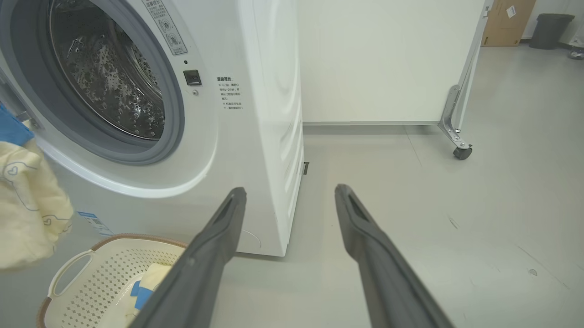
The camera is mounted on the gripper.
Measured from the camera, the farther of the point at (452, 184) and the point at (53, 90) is the point at (452, 184).
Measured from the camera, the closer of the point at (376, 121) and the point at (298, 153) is the point at (298, 153).
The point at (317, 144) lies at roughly 99.2 cm from the camera.
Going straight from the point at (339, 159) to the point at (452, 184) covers 38.3 cm.
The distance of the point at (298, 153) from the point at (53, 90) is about 55.8 cm.
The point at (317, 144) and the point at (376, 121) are 26.5 cm apart.
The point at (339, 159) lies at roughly 89.3 cm from the camera.
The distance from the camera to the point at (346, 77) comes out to 86.4 cm.
